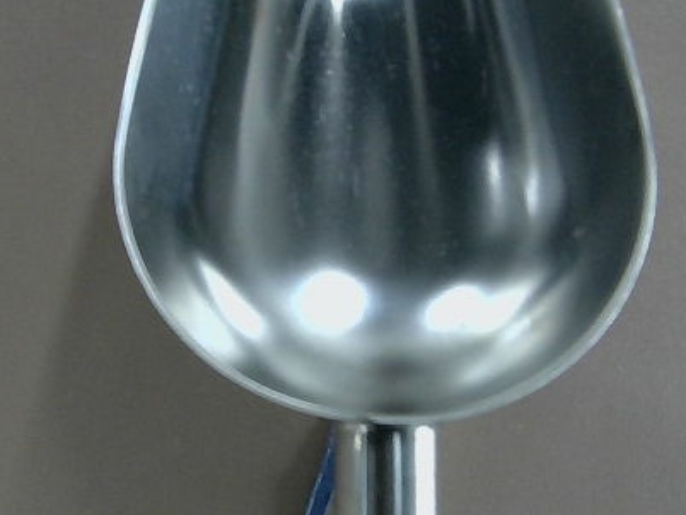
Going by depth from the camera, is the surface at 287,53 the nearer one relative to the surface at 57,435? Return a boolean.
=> True
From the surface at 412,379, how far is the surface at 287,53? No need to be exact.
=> 67 mm
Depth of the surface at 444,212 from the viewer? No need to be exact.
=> 140 mm
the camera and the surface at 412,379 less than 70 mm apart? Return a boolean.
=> False
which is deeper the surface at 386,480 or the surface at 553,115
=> The surface at 553,115
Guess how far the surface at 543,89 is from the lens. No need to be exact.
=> 148 mm
